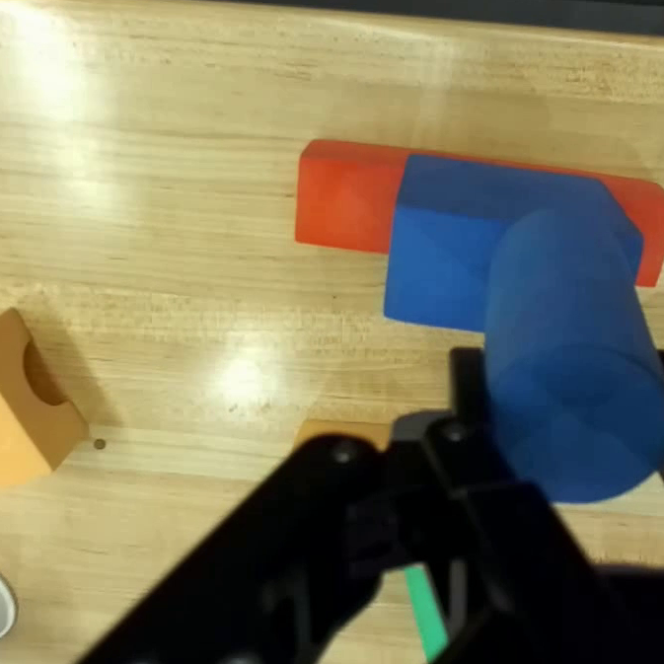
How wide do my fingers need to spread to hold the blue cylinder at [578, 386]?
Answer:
~36 mm.
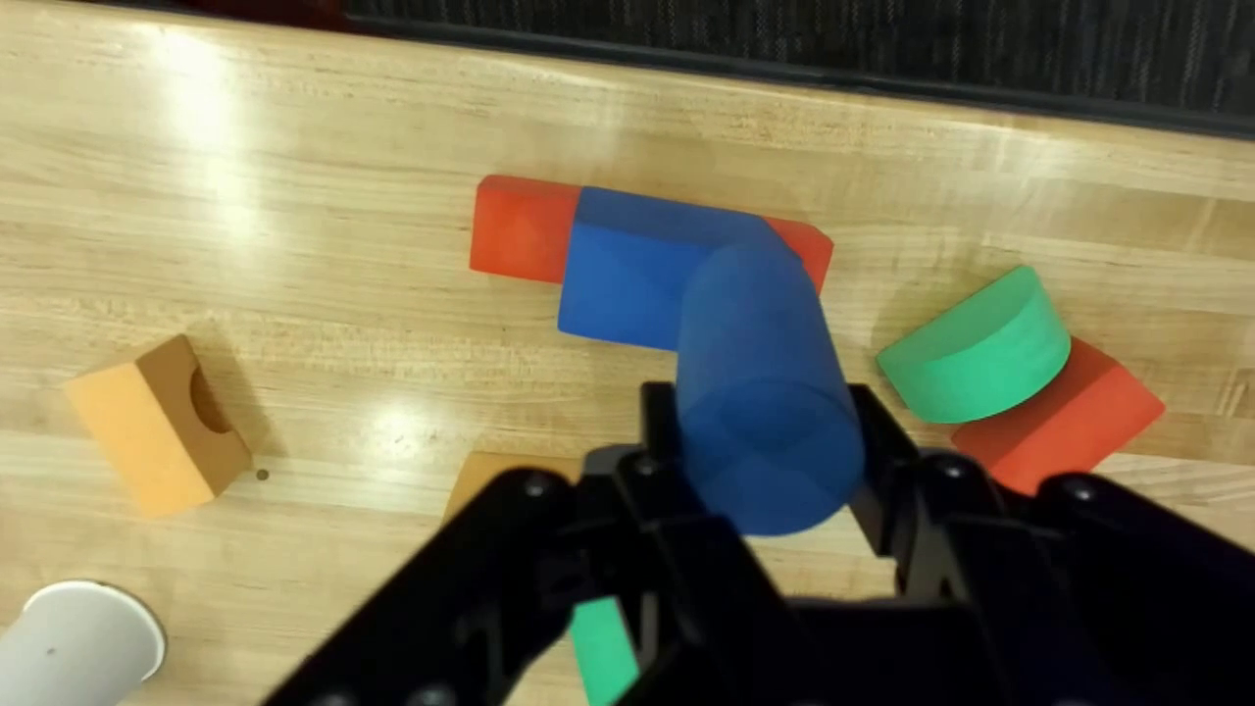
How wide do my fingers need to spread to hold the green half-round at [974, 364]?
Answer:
~52 mm.
